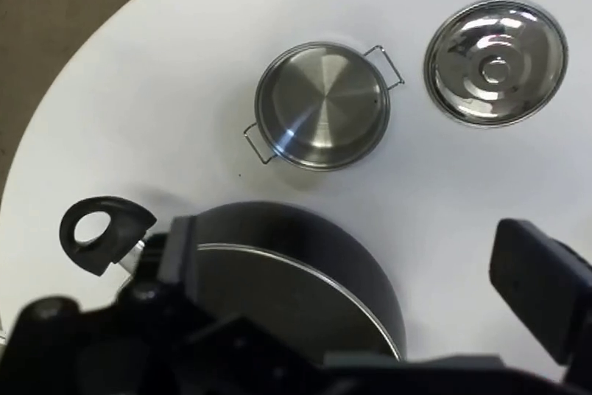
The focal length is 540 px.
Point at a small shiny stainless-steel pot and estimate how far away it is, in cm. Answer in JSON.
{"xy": [323, 107], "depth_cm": 43.8}
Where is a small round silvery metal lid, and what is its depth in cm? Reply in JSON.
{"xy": [495, 63], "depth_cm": 39.6}
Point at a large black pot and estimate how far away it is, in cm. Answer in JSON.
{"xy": [333, 253], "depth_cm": 41.3}
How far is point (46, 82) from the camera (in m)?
1.428
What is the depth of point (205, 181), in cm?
51.1
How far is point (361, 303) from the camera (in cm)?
38.5
